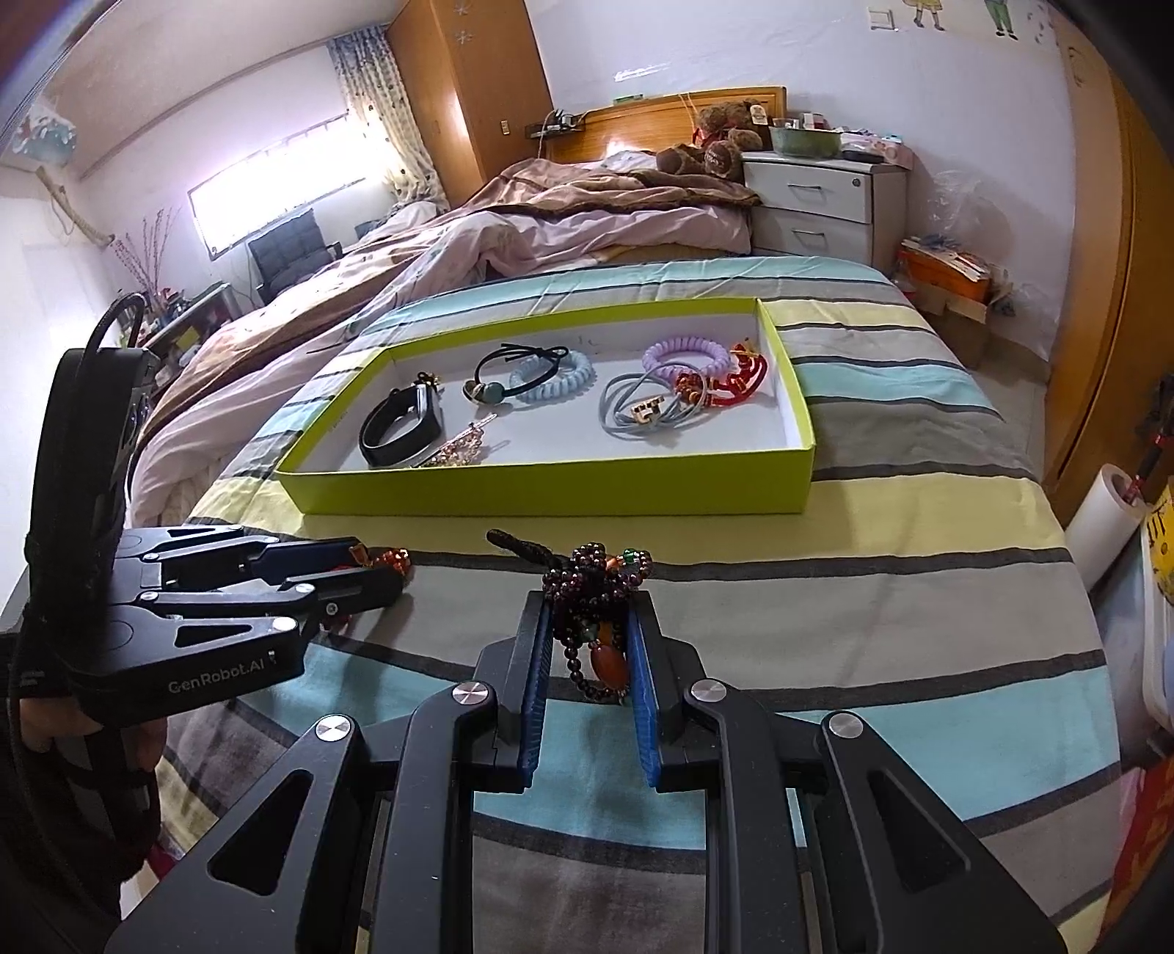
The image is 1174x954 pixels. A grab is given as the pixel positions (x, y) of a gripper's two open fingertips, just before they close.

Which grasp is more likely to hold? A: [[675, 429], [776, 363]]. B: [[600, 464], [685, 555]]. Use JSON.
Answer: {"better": "B", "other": "too_narrow"}

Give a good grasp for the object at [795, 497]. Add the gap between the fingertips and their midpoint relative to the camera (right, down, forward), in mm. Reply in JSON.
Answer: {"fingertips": [[652, 393], [809, 394]], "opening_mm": 84, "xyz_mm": [76, -52, 222]}

